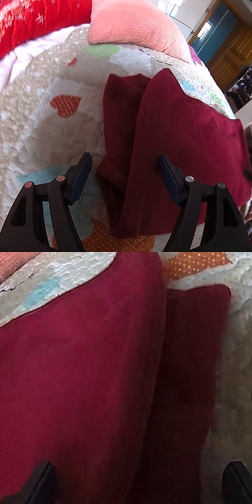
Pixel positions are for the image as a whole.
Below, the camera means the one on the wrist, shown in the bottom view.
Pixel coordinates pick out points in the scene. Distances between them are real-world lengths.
the point at (169,416) to the point at (21,388) straight line = 0.098 m
the point at (156,306) depth value = 0.167 m
distant one of the point at (118,279), the point at (21,388) = the point at (118,279)
depth at the point at (76,347) = 0.177 m
line length the point at (15,325) to the point at (156,306) = 0.138 m
